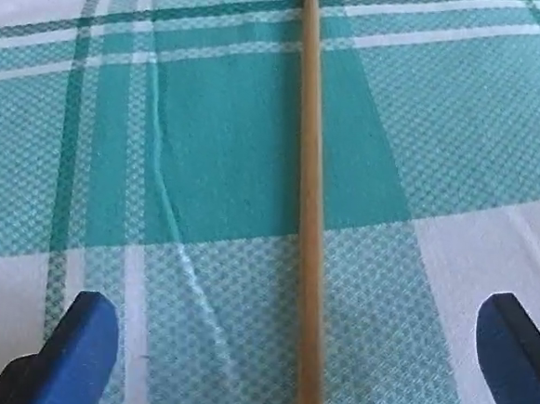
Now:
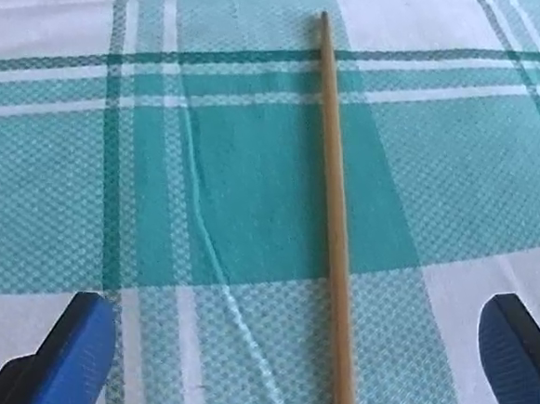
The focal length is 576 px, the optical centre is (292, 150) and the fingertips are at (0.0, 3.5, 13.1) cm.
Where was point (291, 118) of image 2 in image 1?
[268, 67]
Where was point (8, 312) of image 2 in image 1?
out of view
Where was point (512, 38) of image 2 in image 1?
out of view
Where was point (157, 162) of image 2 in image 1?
[118, 118]
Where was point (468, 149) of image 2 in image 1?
[472, 92]
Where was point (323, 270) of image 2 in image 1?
[294, 226]
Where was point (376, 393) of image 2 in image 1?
[353, 367]
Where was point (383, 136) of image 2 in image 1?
[372, 81]
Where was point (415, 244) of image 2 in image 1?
[407, 195]
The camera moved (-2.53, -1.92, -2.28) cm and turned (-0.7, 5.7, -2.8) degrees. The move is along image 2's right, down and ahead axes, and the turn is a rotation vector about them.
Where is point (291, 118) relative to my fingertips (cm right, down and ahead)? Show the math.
Match in image 1: (268, 67)
Lens distortion: small
Without the rotation = (268, 67) rotated by (0.7, -5.7, 2.8) degrees = (214, 57)
Shift in x = 214 - 291 = -77 px
Pixels from centre = 214 - 292 = -78 px
Depth = (focal length * move right - pixels from centre * move ahead) / shift = (576 * (-2.53) - (-78) * (-2.28)) / (-77) = (-1457.28 - 177.84) / (-77) = -1635.12 / (-77) = 21.2 cm
Right of the camera = (x - centre x) * depth / focal length = (291 - 292) * 21.2 / 576 = 0.0 cm
Down from the camera = (y - centre y) * depth / focal length = (118 - 150) * 21.2 / 576 = -1.2 cm
Offset = (right, down, depth) - fingertips = (0.0, -1.2, 21.2) - (0.0, 3.5, 13.1) = (0.0, -4.7, 8.1) cm
Is that point where the fingertips would close? no
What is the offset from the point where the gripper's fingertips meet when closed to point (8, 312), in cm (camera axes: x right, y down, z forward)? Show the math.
Match in image 1: out of view, so can't triangulate
Estimated depth: about 15.1 cm
Right of the camera: about -8.4 cm
Down from the camera: about 4.8 cm
Offset = (right, down, depth) - fingertips = (-8.4, 4.8, 15.1) - (0.0, 3.5, 13.1) = (-8.4, 1.3, 2.0) cm
Is that point where the fingertips would close? no
